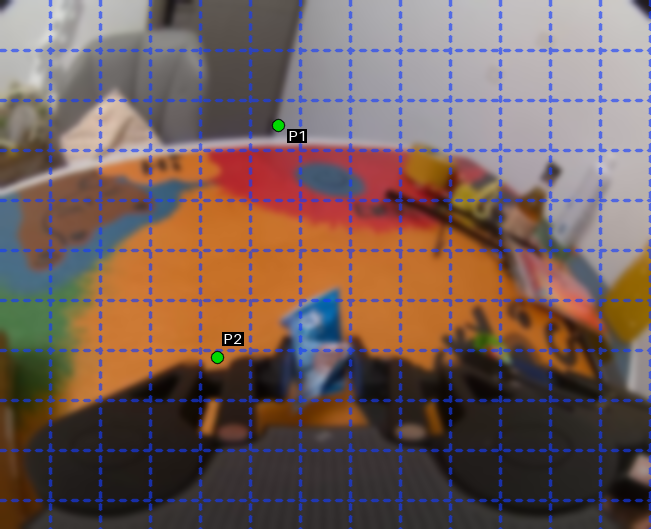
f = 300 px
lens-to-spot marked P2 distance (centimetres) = 19
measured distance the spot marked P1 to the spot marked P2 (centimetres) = 193
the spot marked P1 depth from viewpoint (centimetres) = 181
